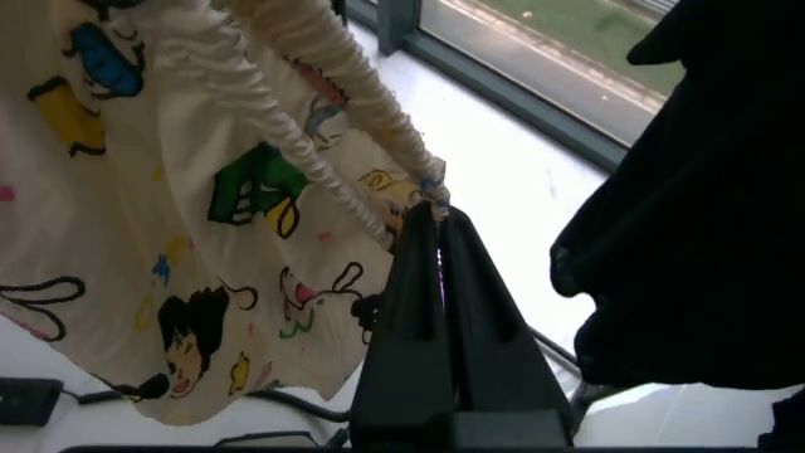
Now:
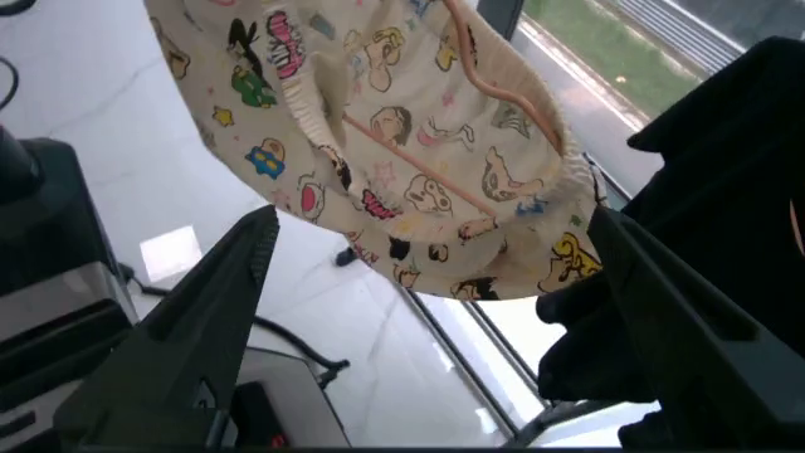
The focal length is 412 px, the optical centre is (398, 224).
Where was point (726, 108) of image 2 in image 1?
out of view
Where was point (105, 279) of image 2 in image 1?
out of view
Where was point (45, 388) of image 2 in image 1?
out of view
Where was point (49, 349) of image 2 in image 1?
out of view
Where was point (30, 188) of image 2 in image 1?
out of view
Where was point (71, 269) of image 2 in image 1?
out of view
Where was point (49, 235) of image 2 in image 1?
out of view
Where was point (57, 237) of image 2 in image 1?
out of view
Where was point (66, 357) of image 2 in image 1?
out of view
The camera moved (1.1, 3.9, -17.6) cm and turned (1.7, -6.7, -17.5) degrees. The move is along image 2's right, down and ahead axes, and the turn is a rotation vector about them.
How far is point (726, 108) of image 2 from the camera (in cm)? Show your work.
Match in image 1: out of view, so can't triangulate
Estimated depth ≈ 44.0 cm
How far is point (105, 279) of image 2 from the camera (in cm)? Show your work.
Match in image 1: out of view, so can't triangulate
Estimated depth ≈ 42.8 cm
